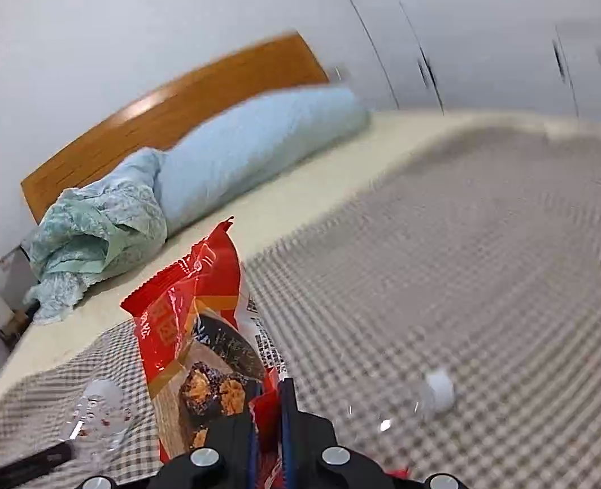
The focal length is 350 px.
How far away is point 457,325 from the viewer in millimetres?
306

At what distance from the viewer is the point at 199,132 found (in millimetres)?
1259

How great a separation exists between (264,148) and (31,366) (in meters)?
0.977

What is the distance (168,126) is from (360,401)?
1689mm

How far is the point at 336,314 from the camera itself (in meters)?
0.400

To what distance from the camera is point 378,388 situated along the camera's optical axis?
27.9 centimetres

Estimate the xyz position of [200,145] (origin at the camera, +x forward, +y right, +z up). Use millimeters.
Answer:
(1192, -353, 370)

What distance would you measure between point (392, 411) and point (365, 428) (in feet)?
0.089

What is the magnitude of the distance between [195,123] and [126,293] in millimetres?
1128

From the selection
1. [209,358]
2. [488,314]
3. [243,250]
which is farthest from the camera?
[243,250]

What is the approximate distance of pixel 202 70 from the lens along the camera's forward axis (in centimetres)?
162.9

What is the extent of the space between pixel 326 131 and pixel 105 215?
2.579 feet

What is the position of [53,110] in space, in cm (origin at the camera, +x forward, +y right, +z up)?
(143.5, -129.2, 79.5)

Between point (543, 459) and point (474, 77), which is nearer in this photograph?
point (543, 459)

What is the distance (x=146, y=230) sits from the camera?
0.949 metres

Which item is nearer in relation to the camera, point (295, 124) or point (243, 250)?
point (243, 250)

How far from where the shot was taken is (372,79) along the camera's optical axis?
1983 millimetres

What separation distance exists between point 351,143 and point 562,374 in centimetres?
108.8

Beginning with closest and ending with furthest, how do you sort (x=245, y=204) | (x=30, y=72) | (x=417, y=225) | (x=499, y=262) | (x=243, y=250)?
1. (x=499, y=262)
2. (x=417, y=225)
3. (x=243, y=250)
4. (x=245, y=204)
5. (x=30, y=72)

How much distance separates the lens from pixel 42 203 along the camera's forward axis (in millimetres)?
1480

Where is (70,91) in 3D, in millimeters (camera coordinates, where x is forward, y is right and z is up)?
(1447, -1194, 891)

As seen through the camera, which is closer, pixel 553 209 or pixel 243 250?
pixel 553 209

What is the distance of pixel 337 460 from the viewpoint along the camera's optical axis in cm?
7.2
